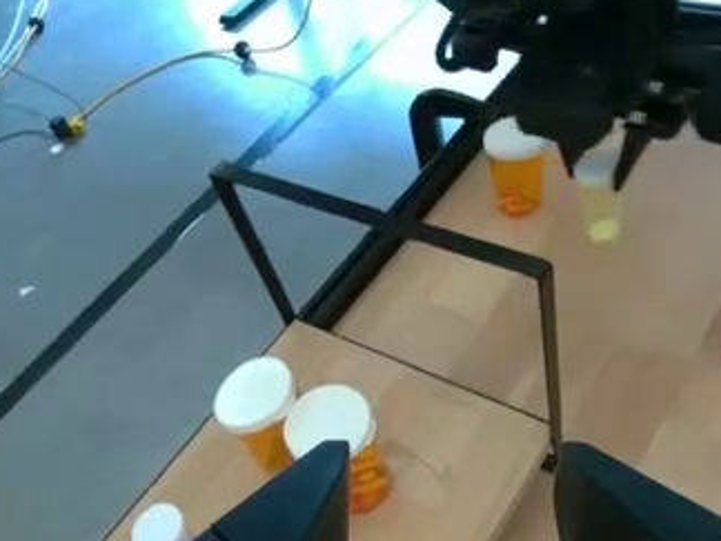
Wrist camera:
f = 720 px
Input: After mirroring the image left-to-right, would the white-capped pale yellow medicine bottle @ x=599, y=199 sit to the left or right of the white cap @ x=254, y=397?
Output: left
Input: Which direction, left or right as seen in the image, should the white-capped pale yellow medicine bottle @ x=599, y=199 be nudged to get it closer to the white cap @ x=254, y=397?
Output: left
